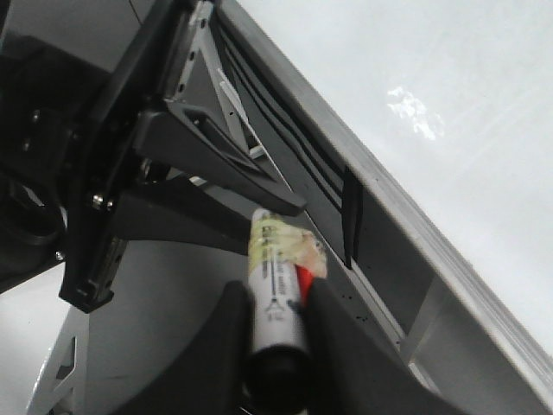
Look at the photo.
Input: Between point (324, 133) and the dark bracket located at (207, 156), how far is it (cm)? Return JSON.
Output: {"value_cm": 18.1}
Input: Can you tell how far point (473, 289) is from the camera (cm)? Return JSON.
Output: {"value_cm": 25.2}
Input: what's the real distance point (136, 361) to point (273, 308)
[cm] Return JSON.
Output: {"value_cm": 114.1}
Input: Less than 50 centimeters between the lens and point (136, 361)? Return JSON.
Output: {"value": false}
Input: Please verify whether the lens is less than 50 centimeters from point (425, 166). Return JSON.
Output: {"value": true}
